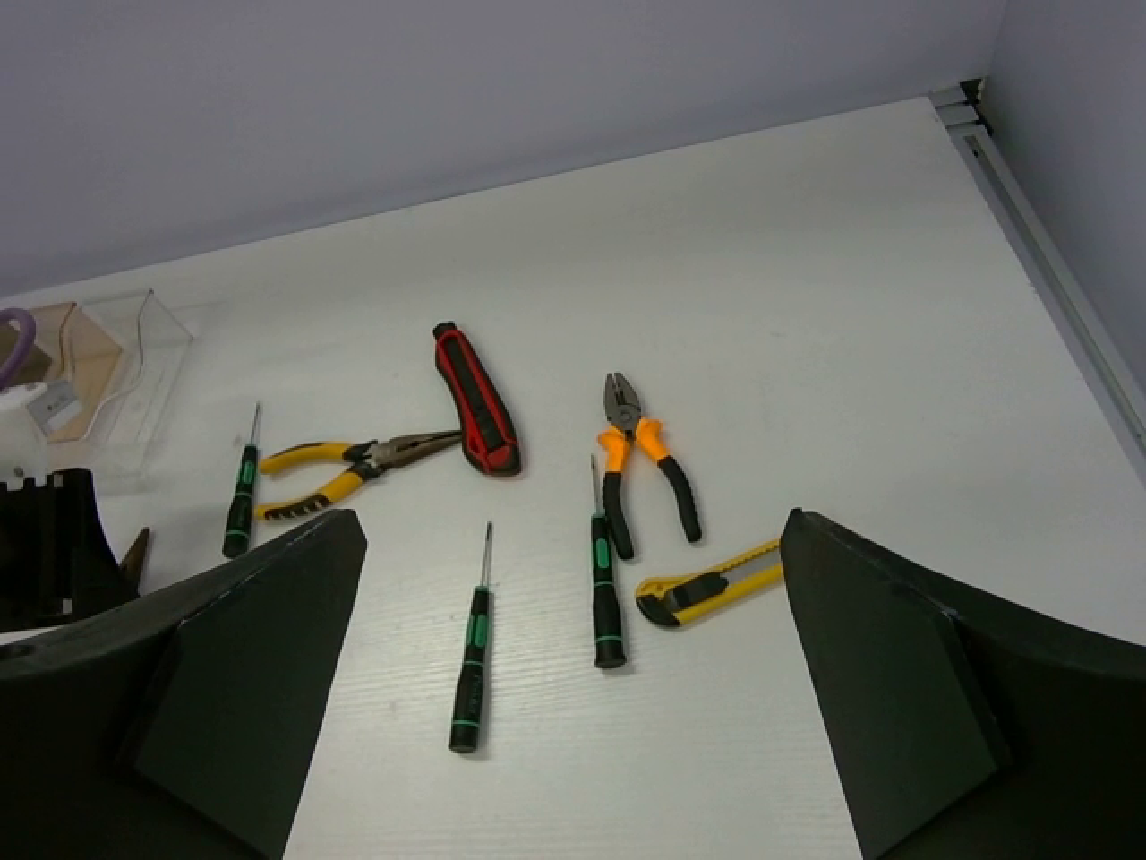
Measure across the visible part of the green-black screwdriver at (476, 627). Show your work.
Actual size ≈ 14.5 cm
Edges: (462, 752), (489, 522)
Size in the image = √((489 − 462)² + (752 − 522)²) = 232 px
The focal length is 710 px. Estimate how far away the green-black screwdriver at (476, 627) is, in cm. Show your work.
Distance from the camera = focal length × actual size / size in the image = 710 × 14.5 / 232 = 44.4 cm
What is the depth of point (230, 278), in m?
0.70
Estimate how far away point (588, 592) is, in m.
0.44
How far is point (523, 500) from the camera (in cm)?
48.4
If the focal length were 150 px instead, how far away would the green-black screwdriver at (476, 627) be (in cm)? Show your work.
Distance from the camera = focal length × actual size / size in the image = 150 × 14.5 / 232 = 9.4 cm
